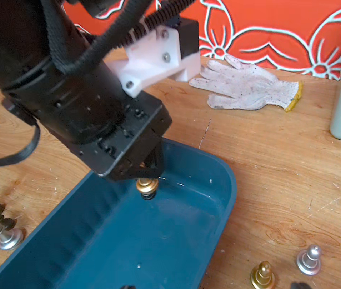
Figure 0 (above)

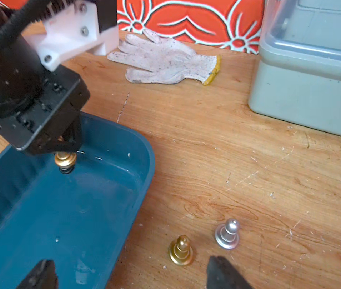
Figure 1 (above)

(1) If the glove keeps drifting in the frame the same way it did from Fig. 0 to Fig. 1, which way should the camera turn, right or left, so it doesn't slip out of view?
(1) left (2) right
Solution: 1
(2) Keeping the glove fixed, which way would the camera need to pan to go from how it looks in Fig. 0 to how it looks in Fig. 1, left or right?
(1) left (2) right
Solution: 2
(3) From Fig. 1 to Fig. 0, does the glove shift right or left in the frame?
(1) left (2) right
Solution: 2
